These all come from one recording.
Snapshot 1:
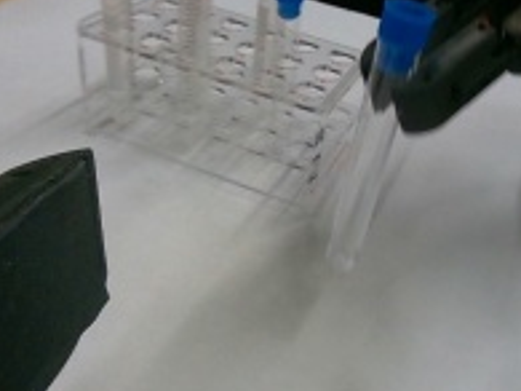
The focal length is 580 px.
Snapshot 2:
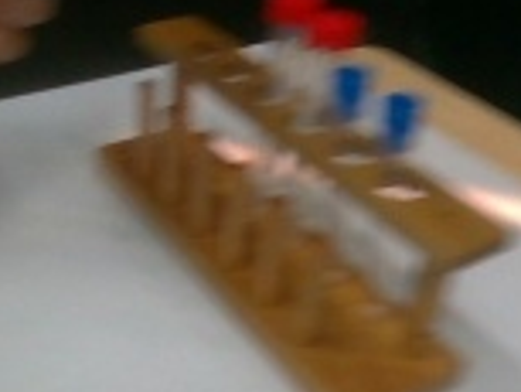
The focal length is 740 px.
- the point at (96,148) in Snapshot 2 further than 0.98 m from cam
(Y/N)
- N
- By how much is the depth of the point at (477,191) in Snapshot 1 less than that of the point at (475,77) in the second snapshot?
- 1.251 m
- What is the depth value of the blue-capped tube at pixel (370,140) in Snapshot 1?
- ~0.199 m
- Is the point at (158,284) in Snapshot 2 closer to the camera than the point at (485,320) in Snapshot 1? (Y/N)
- N
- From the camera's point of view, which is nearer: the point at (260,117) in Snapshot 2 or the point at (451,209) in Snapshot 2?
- the point at (451,209) in Snapshot 2
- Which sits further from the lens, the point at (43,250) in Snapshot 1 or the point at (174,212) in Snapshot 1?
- the point at (174,212) in Snapshot 1
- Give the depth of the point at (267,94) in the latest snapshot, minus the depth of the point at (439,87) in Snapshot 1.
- 0.190 m
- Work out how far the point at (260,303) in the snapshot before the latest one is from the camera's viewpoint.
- ~0.281 m
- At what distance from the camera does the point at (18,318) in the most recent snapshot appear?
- ~0.342 m
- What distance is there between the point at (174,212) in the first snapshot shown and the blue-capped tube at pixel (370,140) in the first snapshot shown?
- ~0.154 m
